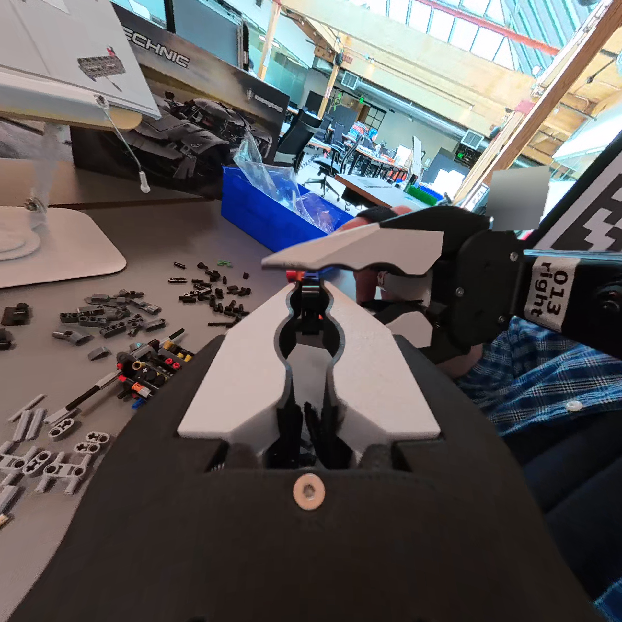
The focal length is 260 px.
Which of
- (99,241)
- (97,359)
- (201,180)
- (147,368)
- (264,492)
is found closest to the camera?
(264,492)

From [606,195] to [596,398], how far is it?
522mm

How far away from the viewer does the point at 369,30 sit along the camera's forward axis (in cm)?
485.4

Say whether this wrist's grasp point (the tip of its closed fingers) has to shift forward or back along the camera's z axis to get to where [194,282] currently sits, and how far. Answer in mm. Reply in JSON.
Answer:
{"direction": "forward", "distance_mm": 234}

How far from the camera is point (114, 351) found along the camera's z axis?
26.3 centimetres

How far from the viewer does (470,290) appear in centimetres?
15.7

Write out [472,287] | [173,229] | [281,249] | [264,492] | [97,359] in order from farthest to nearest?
[281,249] > [173,229] > [97,359] > [472,287] > [264,492]

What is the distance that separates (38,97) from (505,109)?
689.9 cm

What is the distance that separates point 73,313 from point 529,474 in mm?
452

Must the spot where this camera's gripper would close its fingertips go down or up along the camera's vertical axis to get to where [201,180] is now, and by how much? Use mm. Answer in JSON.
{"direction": "up", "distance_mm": 290}

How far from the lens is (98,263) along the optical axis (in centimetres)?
33.8

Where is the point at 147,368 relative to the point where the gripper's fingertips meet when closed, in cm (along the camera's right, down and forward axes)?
(-14.2, 6.5, 7.5)

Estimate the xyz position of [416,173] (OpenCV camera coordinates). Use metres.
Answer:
(1.124, -1.462, 2.781)

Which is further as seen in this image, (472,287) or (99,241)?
(99,241)

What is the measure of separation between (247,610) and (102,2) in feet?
1.789

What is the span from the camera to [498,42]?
4351 millimetres

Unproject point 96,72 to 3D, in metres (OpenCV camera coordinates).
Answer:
(-0.235, -0.261, 0.285)

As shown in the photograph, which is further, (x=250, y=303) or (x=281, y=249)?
(x=281, y=249)

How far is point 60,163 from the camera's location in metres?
0.496

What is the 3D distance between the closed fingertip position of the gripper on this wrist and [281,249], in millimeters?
416

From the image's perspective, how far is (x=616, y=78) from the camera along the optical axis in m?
3.609

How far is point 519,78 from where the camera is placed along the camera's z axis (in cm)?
444.7

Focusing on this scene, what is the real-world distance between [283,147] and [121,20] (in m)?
1.995

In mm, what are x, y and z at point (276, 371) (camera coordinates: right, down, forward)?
(-11, 18, 80)

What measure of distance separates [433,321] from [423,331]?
1.0cm

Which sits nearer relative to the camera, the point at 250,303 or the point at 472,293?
the point at 472,293

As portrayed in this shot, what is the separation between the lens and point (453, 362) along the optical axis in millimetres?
316
